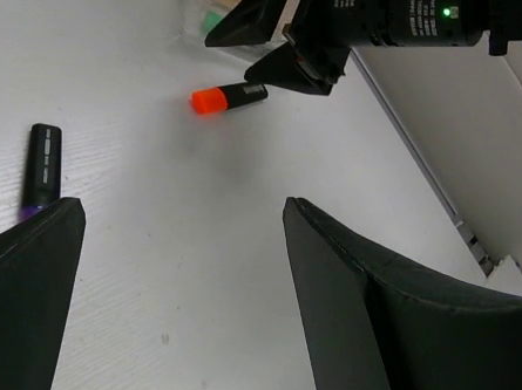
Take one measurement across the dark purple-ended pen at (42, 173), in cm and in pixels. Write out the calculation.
True size ≈ 2.5 cm
Edges: (25, 171), (60, 175)
Apparent size = √((60 − 25)² + (175 − 171)²) = 35 px
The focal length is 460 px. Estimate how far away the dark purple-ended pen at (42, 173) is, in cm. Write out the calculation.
Distance = focal length × true size / apparent size = 460 × 2.5 / 35 = 32.9 cm
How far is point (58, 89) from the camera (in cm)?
39.9
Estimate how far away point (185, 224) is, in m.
0.406
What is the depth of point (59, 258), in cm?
12.3
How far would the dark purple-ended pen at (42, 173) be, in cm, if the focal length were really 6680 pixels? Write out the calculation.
Distance = focal length × true size / apparent size = 6680 × 2.5 / 35 = 477.1 cm
